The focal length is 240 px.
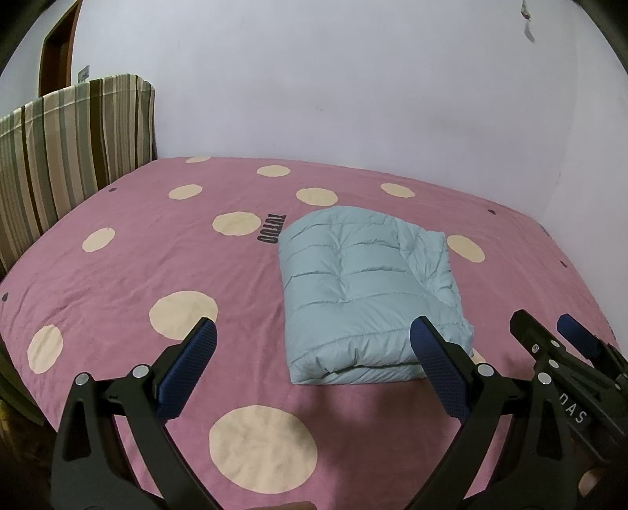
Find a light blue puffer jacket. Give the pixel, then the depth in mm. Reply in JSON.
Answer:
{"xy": [365, 290], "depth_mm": 281}

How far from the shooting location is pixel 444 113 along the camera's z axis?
2.102 feet

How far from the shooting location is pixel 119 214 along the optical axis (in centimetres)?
51.4

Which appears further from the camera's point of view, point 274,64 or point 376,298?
point 274,64

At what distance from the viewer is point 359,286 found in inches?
11.42

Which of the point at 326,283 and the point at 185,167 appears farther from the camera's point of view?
the point at 185,167

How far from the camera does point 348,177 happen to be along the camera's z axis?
29.66 inches

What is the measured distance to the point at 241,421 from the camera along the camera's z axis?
20.4 cm

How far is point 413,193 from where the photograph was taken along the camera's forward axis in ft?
2.338

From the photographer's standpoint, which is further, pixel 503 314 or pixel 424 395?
pixel 503 314

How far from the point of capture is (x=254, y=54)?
626mm

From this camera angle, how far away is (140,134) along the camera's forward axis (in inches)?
30.88

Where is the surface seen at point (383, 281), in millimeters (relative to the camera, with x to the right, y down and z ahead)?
(85, 31, 293)

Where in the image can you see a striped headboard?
[67,149]

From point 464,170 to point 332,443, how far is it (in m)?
0.917

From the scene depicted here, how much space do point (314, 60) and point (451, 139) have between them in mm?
545

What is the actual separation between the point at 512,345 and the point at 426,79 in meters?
0.795

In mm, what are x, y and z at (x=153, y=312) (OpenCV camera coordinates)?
(-241, 84, 298)

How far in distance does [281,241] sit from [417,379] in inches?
12.23

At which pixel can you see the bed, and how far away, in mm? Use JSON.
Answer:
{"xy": [118, 275], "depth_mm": 346}
